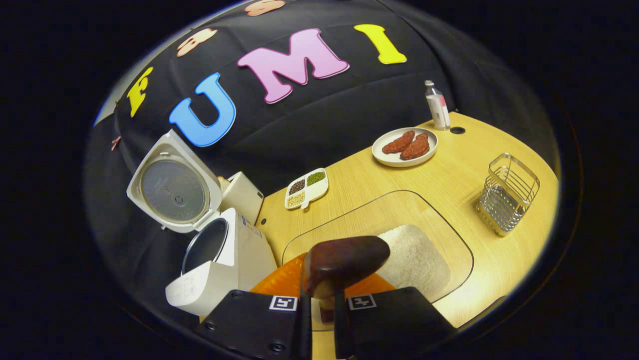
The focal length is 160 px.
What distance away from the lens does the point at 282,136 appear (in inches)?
23.20

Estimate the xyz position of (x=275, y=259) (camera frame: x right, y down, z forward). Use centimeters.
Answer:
(-11.0, 20.6, 33.8)

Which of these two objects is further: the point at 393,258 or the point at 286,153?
the point at 286,153

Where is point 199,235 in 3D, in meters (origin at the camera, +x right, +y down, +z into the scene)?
(-0.320, 0.152, 0.312)

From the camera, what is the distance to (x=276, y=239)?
398mm

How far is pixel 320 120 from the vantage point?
57.0 centimetres

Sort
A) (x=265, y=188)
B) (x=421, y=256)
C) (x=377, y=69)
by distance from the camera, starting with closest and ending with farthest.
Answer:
(x=421, y=256), (x=377, y=69), (x=265, y=188)

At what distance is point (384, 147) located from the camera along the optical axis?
47.3 cm

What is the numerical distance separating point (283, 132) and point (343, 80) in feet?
1.092

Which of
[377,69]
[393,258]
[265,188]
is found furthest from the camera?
[265,188]

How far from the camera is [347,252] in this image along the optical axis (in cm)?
6.1

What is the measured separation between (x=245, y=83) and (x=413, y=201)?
2.252 ft

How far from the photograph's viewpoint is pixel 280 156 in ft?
2.087

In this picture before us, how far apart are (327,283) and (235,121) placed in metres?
0.650

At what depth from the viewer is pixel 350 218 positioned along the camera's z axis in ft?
1.126

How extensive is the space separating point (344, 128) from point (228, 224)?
55.0cm

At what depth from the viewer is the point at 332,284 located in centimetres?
6.3

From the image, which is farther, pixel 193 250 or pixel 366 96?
pixel 366 96

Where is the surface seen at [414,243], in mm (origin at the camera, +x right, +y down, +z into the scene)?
(142, 101, 196)

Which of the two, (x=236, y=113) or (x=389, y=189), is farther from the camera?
(x=236, y=113)

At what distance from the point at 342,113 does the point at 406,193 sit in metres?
0.432

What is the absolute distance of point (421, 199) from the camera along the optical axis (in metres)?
0.278

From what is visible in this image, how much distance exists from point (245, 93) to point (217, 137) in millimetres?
227
